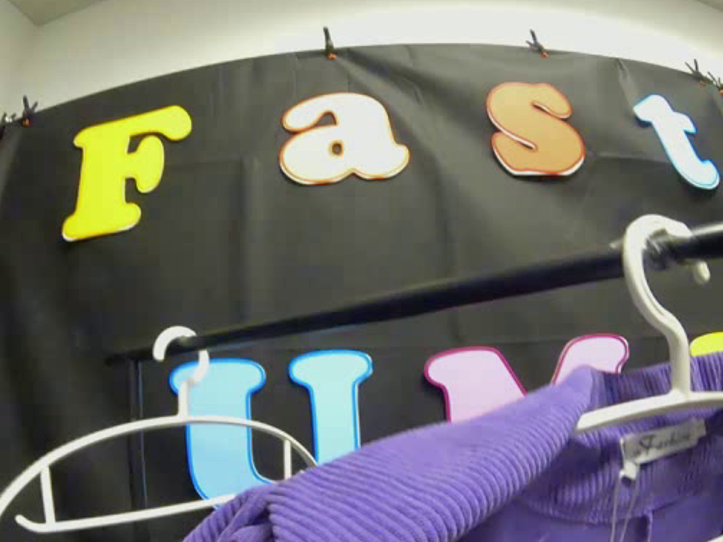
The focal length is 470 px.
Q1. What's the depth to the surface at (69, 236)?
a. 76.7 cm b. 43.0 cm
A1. a

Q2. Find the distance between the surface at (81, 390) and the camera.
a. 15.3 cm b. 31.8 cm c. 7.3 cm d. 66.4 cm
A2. d

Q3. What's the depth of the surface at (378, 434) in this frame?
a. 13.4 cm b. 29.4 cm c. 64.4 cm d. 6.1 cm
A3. c

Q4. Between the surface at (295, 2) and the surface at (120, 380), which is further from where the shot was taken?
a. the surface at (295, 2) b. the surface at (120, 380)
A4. a

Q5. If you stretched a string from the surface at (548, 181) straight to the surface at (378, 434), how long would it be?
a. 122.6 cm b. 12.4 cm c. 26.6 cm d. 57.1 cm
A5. d

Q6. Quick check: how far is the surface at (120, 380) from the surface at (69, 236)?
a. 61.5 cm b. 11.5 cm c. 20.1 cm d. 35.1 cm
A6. d

